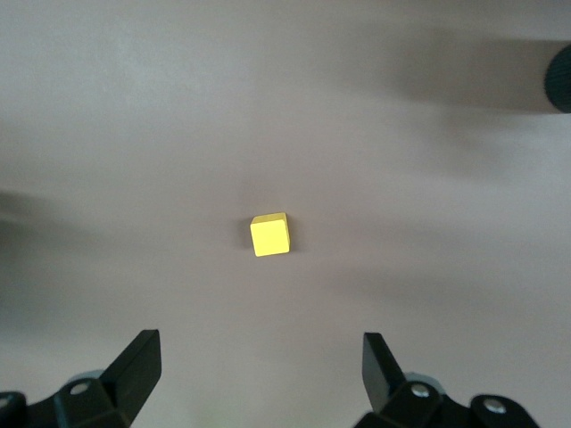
Measured only along the gripper's pointing direction, how far away from the fingertips is the yellow block?
A: 22.9 cm
B: 16.0 cm
C: 11.2 cm
D: 32.7 cm
-> D
